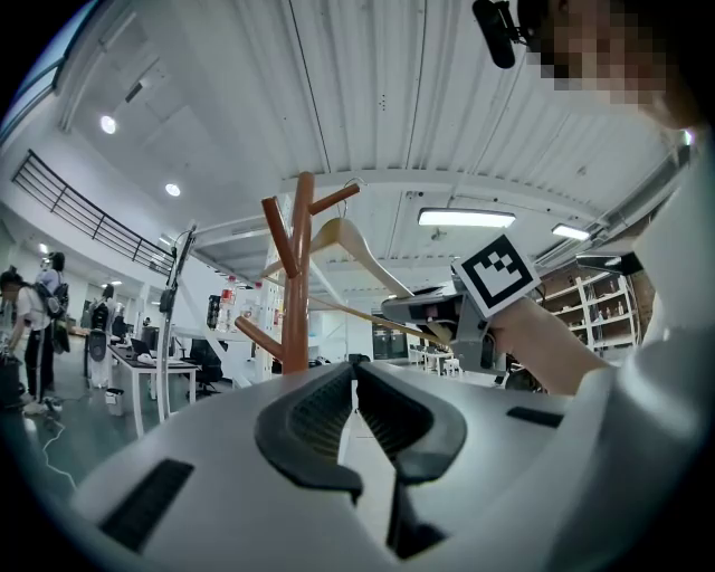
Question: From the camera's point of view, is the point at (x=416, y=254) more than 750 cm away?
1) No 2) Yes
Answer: 1

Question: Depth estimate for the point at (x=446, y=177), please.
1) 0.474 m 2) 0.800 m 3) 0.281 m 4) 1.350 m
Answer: 4

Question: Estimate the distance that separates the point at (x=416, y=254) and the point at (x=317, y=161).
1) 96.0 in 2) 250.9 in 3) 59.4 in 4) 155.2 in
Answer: 1

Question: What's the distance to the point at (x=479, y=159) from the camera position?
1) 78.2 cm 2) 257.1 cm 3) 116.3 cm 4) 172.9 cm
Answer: 3

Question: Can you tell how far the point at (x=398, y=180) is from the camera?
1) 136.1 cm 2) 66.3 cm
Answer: 1

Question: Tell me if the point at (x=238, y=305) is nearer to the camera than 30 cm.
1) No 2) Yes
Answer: 1

